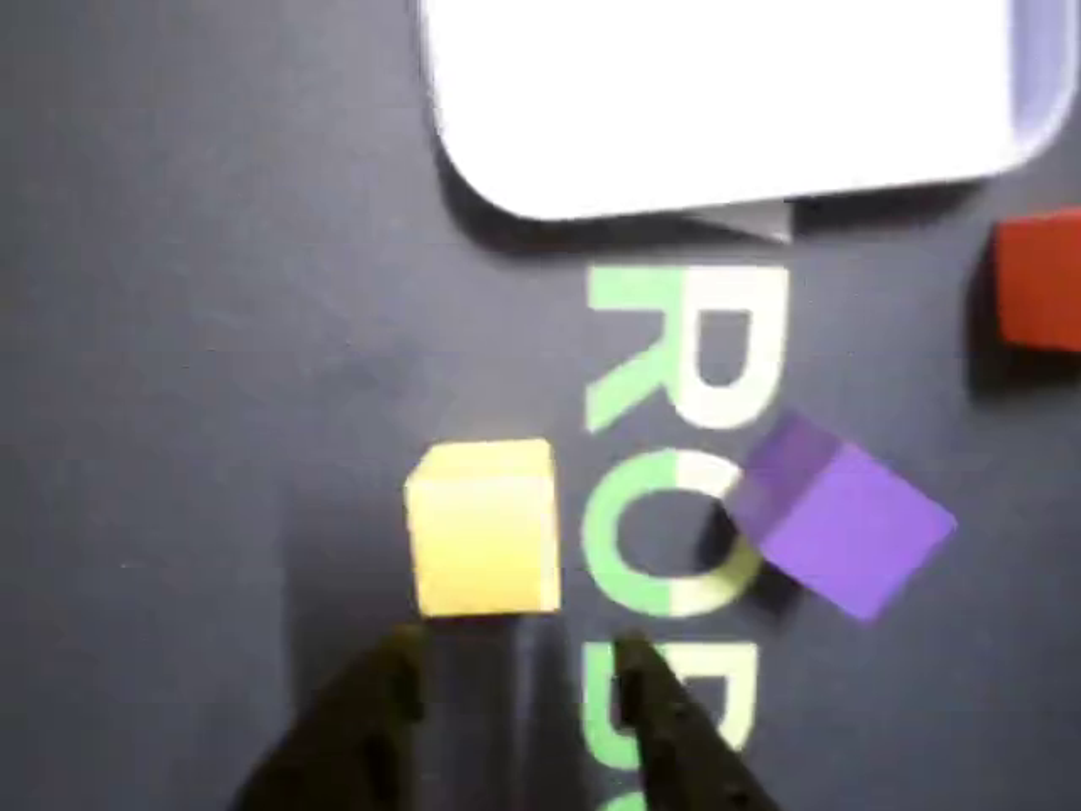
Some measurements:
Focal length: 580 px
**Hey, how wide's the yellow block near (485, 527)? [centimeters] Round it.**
3

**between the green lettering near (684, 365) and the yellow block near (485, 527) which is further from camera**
green lettering

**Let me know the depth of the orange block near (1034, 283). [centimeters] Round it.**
13

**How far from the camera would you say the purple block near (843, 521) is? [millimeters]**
117

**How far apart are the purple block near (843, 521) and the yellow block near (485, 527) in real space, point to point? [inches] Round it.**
3

